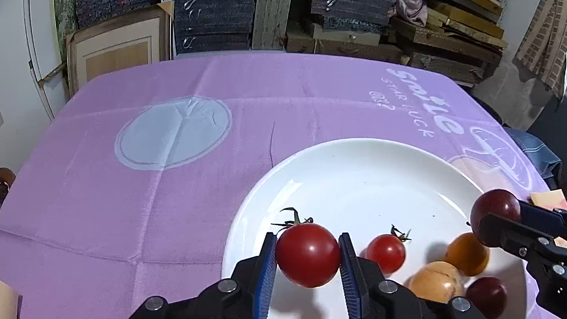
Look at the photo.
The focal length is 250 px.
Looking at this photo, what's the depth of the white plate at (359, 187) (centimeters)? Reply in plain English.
The white plate at (359, 187) has a depth from the camera of 23.2 cm.
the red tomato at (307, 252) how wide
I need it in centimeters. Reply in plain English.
A grasp on the red tomato at (307, 252) requires a jaw opening of about 3.1 cm.
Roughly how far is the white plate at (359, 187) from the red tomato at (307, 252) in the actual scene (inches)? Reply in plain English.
The Euclidean distance from the white plate at (359, 187) to the red tomato at (307, 252) measures 5.4 in.
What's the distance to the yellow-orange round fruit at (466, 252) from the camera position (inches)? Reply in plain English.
The depth of the yellow-orange round fruit at (466, 252) is 6.4 in.
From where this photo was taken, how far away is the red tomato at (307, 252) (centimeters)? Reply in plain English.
The estimated depth of the red tomato at (307, 252) from the camera is 10.7 cm.
